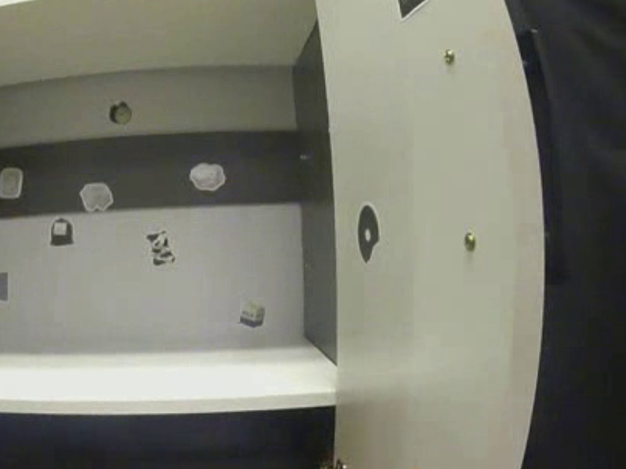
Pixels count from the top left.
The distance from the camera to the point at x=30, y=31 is 502 mm.
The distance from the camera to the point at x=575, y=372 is 1079 mm.
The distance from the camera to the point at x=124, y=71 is 734 mm.
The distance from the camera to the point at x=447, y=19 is 236 mm.
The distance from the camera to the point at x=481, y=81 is 214 mm.
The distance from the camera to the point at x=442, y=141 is 260 mm.
